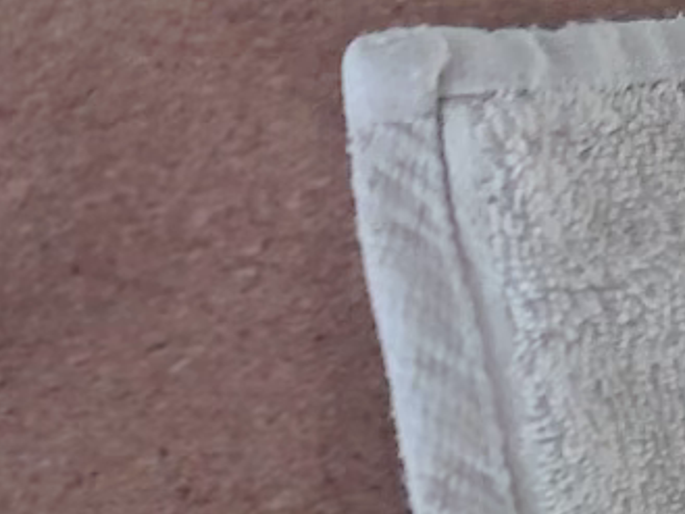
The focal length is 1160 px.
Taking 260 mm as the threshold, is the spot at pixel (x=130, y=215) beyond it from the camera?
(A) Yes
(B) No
B
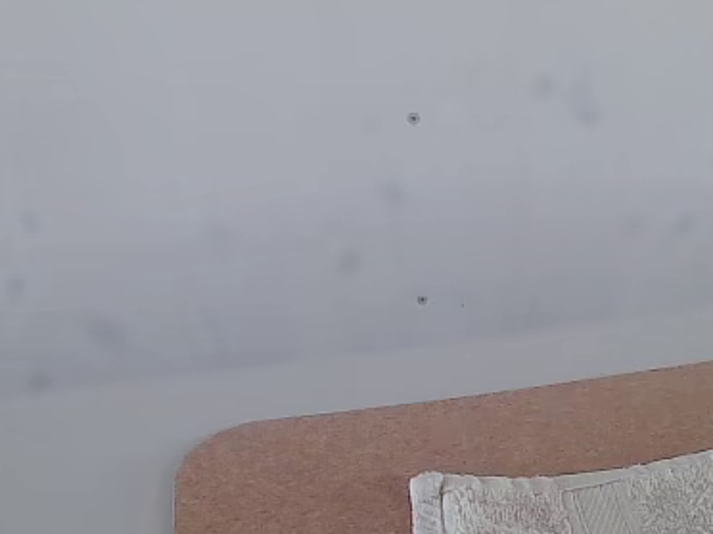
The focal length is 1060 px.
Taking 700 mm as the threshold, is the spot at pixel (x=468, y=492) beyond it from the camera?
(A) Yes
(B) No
B
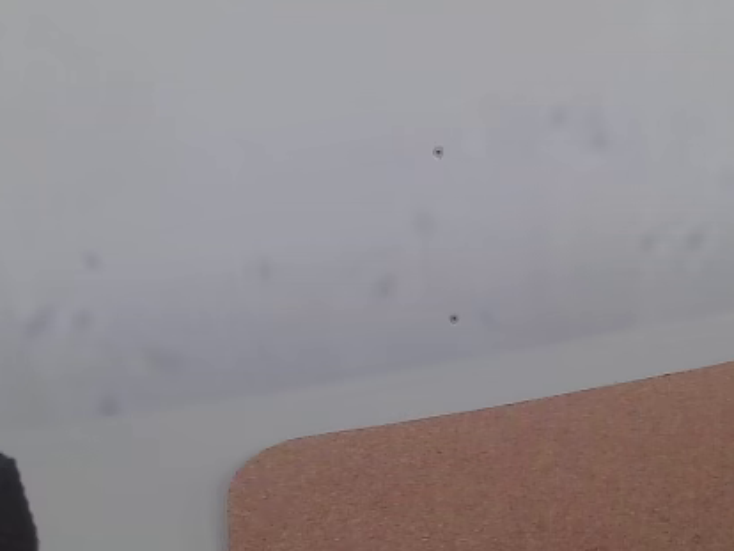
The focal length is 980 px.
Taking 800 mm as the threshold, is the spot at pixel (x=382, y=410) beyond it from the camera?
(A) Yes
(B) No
B
